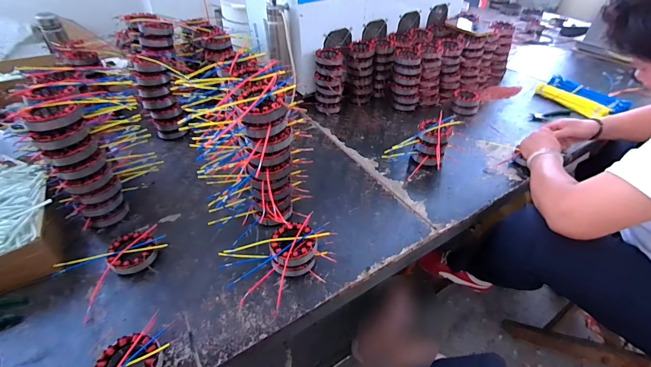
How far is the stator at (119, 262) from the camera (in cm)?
63.0
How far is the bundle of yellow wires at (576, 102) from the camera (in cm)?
108.6
